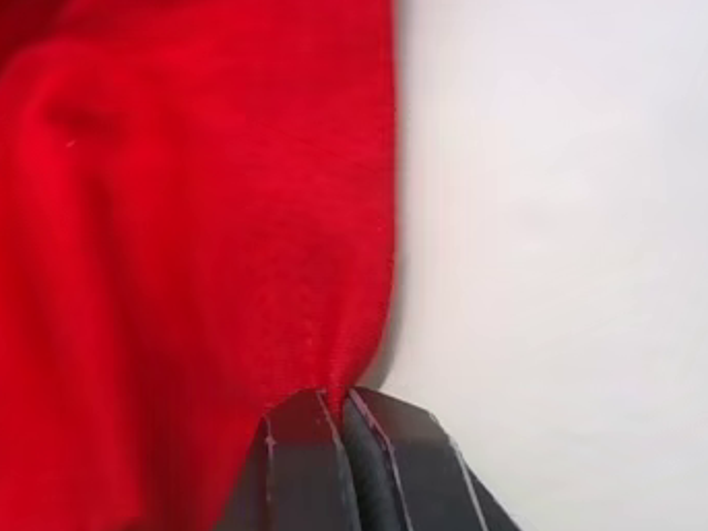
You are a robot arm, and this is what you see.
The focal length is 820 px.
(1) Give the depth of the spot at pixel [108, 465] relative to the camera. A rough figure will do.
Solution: 0.09 meters
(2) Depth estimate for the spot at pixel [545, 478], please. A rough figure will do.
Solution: 0.10 meters
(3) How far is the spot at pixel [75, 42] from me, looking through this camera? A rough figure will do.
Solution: 0.14 meters
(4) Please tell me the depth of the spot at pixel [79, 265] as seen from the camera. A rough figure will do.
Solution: 0.11 meters
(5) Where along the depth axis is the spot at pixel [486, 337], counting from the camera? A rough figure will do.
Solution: 0.11 meters
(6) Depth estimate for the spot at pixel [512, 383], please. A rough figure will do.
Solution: 0.11 meters
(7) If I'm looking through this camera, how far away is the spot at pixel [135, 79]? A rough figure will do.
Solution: 0.14 meters
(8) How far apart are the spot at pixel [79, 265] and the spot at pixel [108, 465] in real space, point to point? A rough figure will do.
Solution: 0.03 meters
